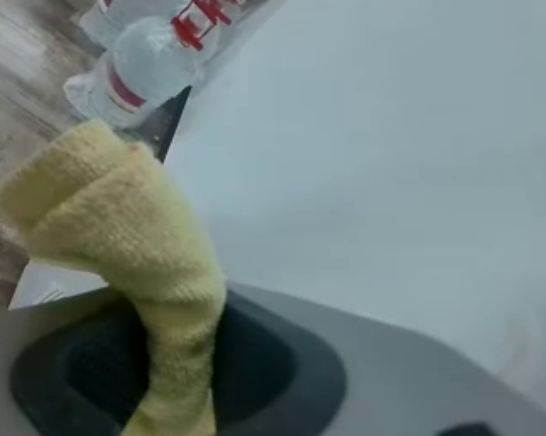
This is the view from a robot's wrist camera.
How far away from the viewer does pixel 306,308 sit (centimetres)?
around 9.2 centimetres
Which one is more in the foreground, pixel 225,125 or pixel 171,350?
pixel 171,350
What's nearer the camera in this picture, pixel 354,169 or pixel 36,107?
pixel 354,169
